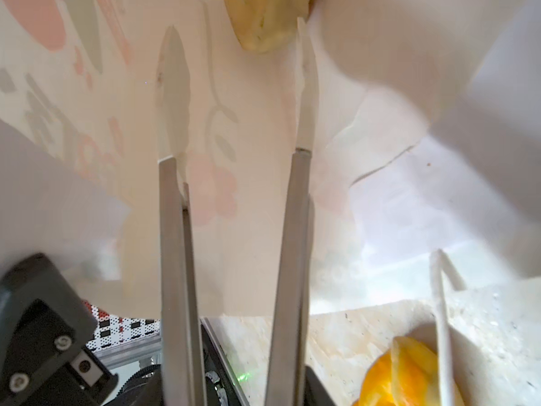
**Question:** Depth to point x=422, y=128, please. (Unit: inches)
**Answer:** 6.6 inches

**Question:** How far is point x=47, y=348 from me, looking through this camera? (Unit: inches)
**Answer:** 4.9 inches

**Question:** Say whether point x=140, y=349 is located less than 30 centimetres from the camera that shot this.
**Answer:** No

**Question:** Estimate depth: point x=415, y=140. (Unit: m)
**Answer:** 0.170 metres

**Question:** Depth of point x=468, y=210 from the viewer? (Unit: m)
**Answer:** 0.154 metres

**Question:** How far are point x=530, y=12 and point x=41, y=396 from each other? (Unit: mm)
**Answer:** 251 millimetres

